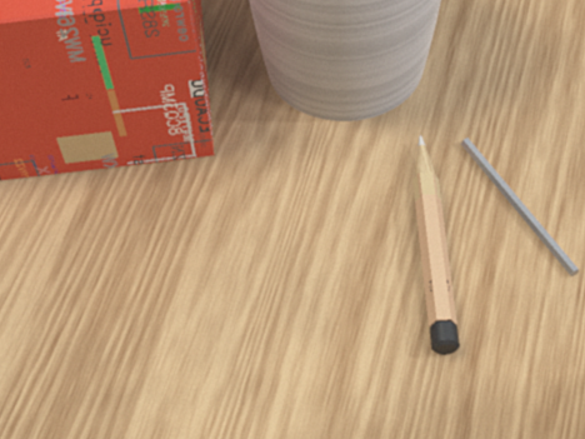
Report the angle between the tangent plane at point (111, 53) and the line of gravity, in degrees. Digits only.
0
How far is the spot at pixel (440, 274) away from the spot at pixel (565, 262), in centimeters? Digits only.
4
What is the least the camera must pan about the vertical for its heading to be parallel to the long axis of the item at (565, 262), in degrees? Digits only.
24
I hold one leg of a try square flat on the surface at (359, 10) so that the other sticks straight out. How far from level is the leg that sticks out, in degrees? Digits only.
3
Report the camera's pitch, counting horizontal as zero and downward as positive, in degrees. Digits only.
54
